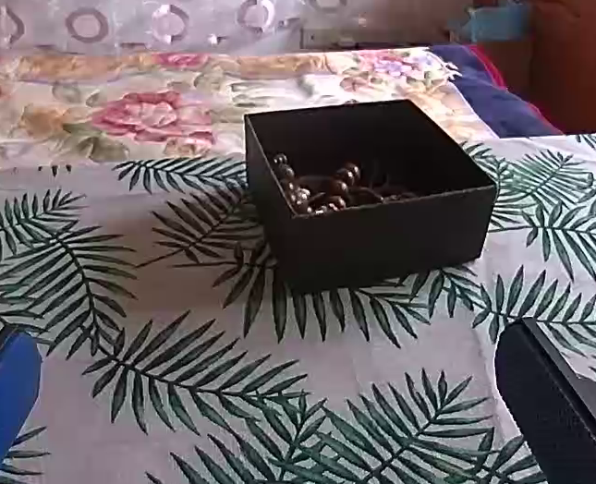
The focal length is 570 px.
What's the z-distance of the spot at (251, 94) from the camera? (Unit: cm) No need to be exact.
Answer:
The spot at (251, 94) sits about 128 centimeters away.
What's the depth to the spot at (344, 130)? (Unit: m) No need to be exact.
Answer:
The camera is 0.41 meters from the spot at (344, 130).
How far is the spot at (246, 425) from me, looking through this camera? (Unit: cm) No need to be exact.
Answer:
That's 26 centimeters.
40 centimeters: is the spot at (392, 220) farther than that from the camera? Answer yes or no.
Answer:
No.
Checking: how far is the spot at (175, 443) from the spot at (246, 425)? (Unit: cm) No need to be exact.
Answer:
Estimated: 3 centimeters.
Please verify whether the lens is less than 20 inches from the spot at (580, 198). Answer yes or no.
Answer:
Yes.
